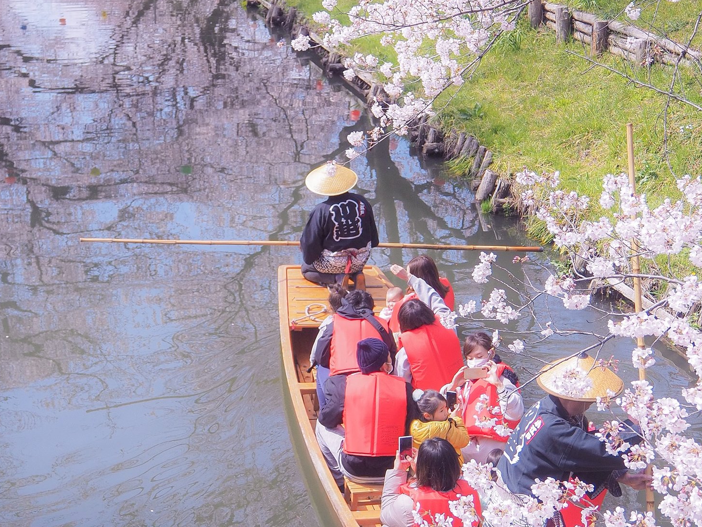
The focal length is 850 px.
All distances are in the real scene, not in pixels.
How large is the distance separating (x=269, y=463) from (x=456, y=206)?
5164 millimetres

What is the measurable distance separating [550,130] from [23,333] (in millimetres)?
6667

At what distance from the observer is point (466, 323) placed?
8038 mm

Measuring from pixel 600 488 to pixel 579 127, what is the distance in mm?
7196

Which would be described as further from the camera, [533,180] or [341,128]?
[341,128]

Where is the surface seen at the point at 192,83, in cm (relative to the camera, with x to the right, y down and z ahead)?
(-285, -322, 1523)

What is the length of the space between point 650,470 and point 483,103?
8.23 m

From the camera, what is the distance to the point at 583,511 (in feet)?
12.1

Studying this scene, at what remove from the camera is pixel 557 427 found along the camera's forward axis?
3.85 meters

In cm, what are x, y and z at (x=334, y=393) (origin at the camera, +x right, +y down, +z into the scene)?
(-11, 84, 556)

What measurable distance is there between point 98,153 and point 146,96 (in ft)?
8.53

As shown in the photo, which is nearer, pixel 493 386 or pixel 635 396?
pixel 635 396

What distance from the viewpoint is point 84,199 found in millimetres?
10787

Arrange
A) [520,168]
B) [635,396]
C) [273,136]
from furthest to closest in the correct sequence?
[273,136] > [520,168] > [635,396]

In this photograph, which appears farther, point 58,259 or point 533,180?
point 58,259

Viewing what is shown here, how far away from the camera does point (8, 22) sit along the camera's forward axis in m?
18.5

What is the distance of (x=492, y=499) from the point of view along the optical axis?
3.71 m

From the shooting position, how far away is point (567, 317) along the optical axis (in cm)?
823

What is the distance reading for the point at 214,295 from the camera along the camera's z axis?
875cm

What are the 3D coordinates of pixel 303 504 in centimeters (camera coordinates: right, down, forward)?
(-34, 173, 614)

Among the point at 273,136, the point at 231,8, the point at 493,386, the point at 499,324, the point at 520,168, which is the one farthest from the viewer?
the point at 231,8

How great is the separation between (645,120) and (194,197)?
5573mm

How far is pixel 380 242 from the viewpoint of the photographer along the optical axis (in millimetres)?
9265
